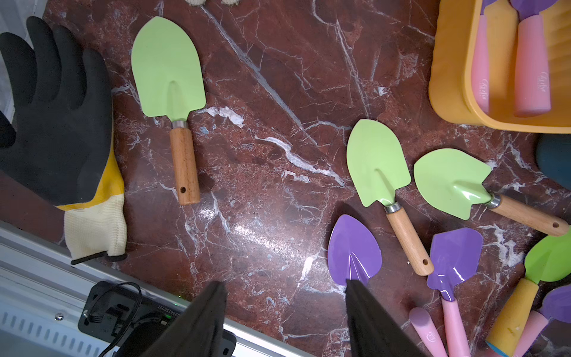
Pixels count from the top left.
Estimate the real-world distance between pixel (413, 148) and the purple shovel @ (355, 250). Use centimeters. Roughly is fine. Just the number. 14
Depth reading at the purple shovel @ (355, 250) in centimeters? Roughly is fine. Just the number. 26
How far does pixel (413, 148) lie from the point of view of this shot in centimeters? Roughly is fine. Just the number. 25
Could you check if pixel (380, 89) is closer to the camera than 20 centimeters? (yes/no) No.
How far off is pixel (324, 297) from pixel (454, 296) in centimeters? Roughly is fine. Just the number. 18
I need the depth offset of pixel (505, 145) relative to pixel (99, 28), please. Use centimeters. Roughly is fine. Just the number. 4
Where along the depth axis is pixel (324, 297), counting from the camera in centimeters? Roughly is fine. Just the number. 28
